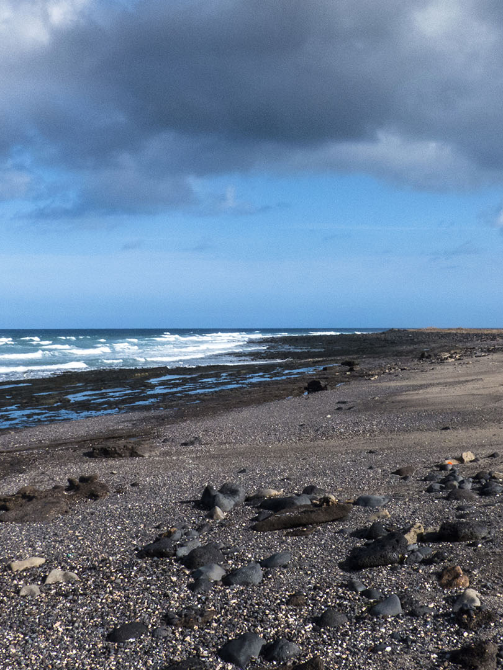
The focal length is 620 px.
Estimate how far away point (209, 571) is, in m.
5.531
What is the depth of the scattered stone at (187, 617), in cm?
478.5
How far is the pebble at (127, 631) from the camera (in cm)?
462.9
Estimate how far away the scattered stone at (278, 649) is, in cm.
421.1
